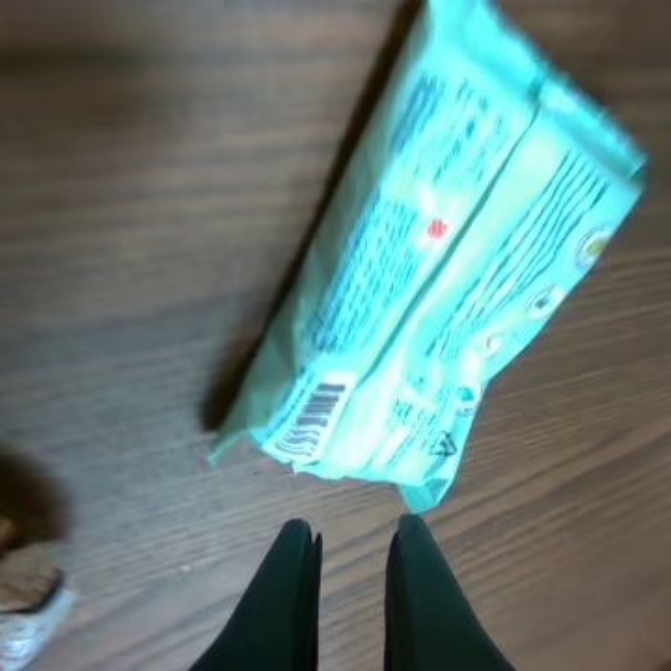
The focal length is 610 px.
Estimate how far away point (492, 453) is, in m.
0.215
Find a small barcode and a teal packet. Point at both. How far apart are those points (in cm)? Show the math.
Small barcode: at (315, 414), depth ≈ 15.8 cm
Teal packet: at (437, 280), depth ≈ 14.8 cm
Offset in the image plane ≈ 4.5 cm
Depth offset = 15.8 − 14.8 = 1.0 cm
Distance = √(offset in the image plane² + depth offset²) = √(4.5² + 1.0²) = 4.6 cm
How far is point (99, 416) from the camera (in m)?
0.157
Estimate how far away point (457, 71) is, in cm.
13.0
